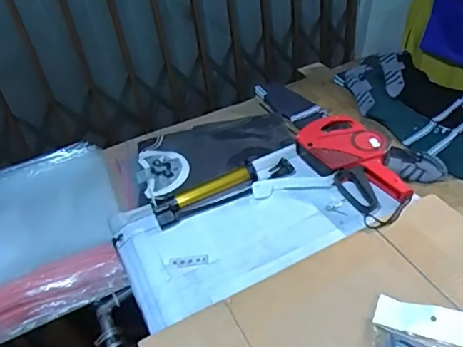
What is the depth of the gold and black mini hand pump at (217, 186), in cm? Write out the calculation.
Edge pixels: (156, 216), (285, 160)
True size ≈ 24.4 cm
Size in the image = √((285 − 156)² + (216 − 160)²) = 141 px
Focal length ≈ 480 px
Distance from the camera = focal length × true size ÷ size in the image = 480 × 24.4 ÷ 141 = 83.1 cm
